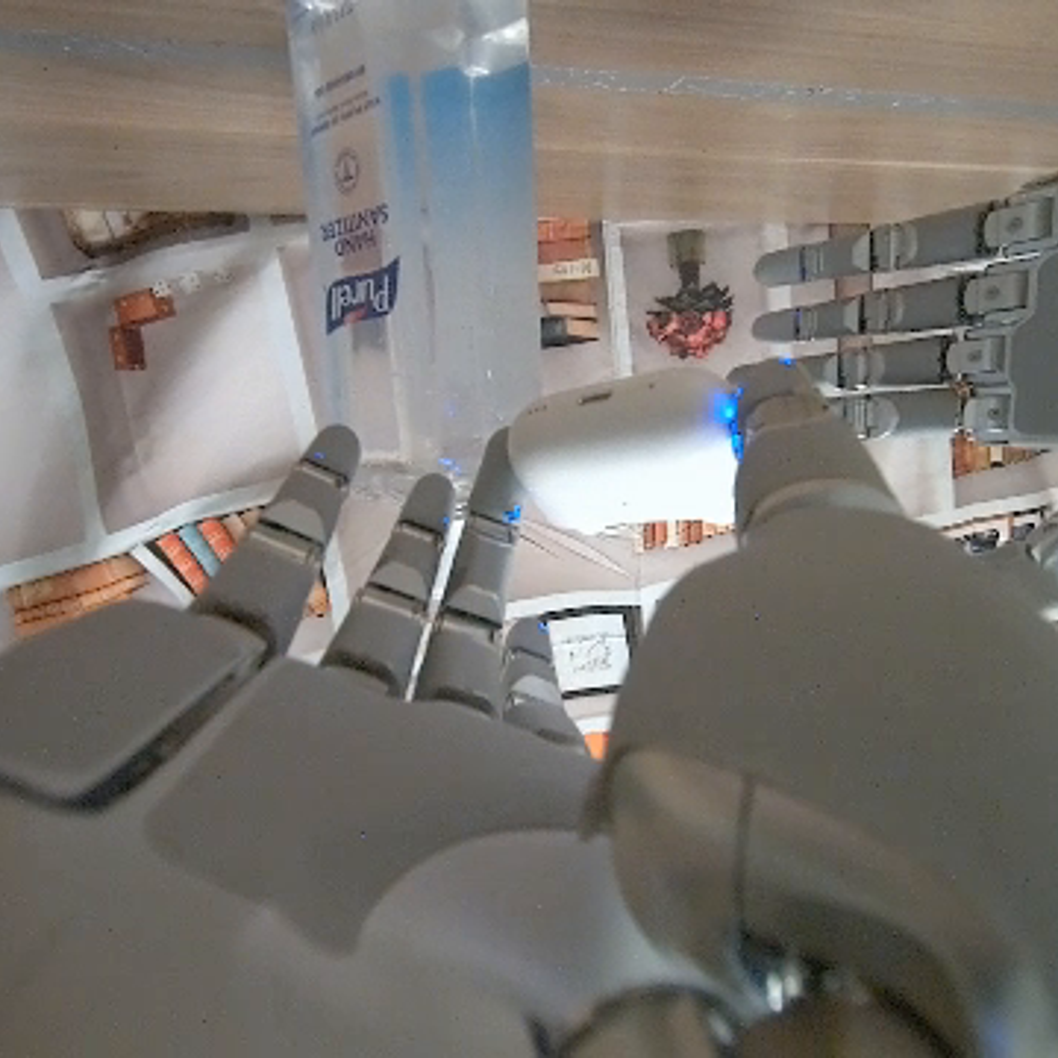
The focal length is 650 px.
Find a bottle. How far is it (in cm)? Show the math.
Position in the image: (412, 104)
Endpoints: (313, 242), (530, 236)
Apparent span = sqrt((530 - 313)^2 + (242 - 236)^2) = 217 px
True span: about 8.6 cm
Distance = focal length * true span / apparent span = 650 * 8.6 / 217 = 25.8 cm
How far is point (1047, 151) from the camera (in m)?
0.50
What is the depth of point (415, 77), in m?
0.23
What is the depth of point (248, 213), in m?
0.54
